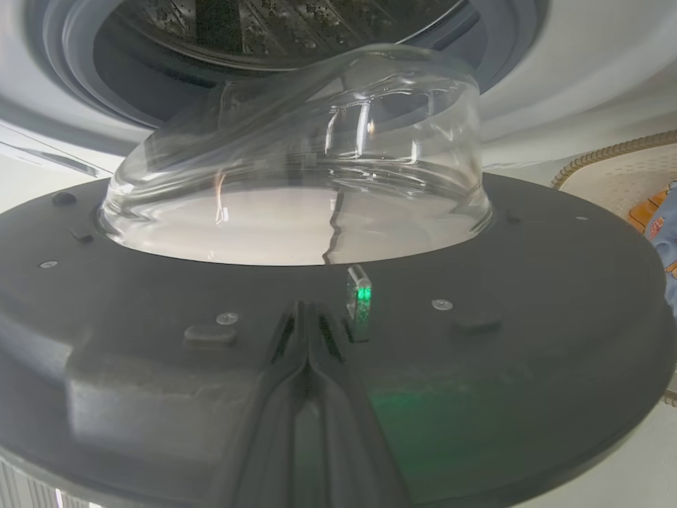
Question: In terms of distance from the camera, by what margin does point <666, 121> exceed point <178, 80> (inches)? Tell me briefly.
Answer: 1.7 in, approximately.

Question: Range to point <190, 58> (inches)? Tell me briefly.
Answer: About 11.1 in.

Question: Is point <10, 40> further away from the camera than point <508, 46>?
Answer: no

